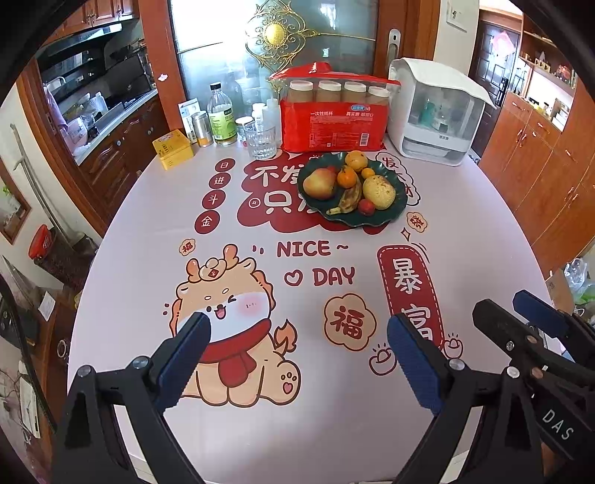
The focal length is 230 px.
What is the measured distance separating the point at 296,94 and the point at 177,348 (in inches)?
20.97

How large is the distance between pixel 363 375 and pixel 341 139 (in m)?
0.54

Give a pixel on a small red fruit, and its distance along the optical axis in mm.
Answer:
(366, 206), 413 mm

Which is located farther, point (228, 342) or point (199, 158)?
point (199, 158)

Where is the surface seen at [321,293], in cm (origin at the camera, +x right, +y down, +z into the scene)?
(3.9, 6.4, 35.3)

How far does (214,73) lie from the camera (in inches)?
20.19

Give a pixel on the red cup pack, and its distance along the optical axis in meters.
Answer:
(334,126), 0.505 meters

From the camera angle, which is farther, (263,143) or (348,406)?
(263,143)

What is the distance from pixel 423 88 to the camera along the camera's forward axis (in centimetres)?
39.2

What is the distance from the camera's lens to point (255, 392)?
0.882 ft

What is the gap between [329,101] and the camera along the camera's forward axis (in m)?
0.45

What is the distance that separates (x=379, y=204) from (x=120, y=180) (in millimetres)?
1600

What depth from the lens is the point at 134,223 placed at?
451mm

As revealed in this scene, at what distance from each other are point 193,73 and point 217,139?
26.0cm

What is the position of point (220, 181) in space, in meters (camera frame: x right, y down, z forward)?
(-0.183, -0.172, 0.516)

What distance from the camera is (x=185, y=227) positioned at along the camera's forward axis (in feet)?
1.43

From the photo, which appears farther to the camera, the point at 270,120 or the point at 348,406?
the point at 270,120

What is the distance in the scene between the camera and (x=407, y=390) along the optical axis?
25.9 centimetres

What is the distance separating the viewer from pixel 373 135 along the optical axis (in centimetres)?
53.9

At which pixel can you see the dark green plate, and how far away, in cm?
(394,214), 41.8 cm
